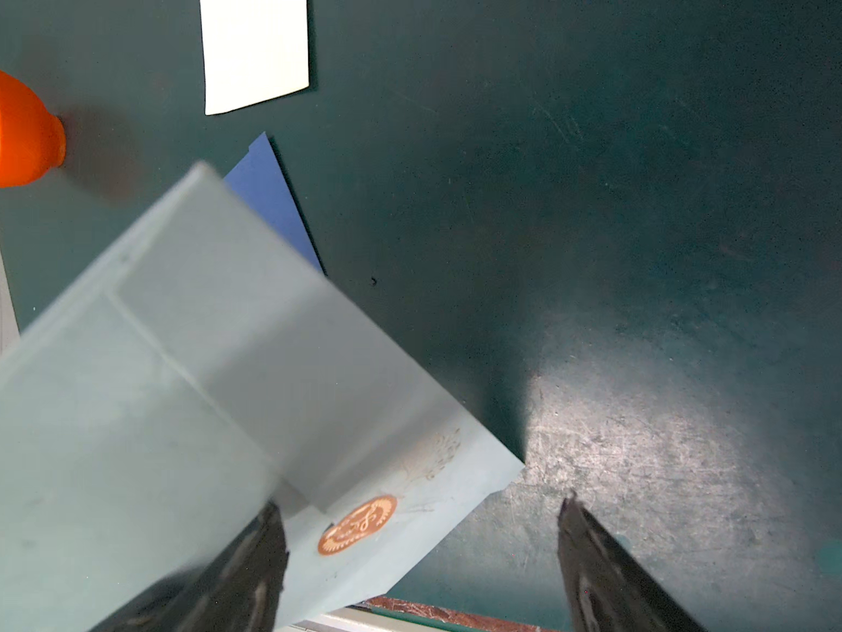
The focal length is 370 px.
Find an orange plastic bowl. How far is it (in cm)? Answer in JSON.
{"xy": [8, 132], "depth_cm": 34.6}
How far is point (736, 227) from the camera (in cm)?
16.3
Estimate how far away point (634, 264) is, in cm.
18.2
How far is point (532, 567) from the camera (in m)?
0.222
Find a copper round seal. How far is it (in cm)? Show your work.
Location: (370, 515)
Opposite edges: (318, 548), (396, 501)
Span in the image = sqrt((396 - 318)^2 + (548 - 501)^2) = 91 px
True span ≈ 3.2 cm
Distance from the camera = focal length * true span / span in the image = 370 * 3.2 / 91 = 13.0 cm
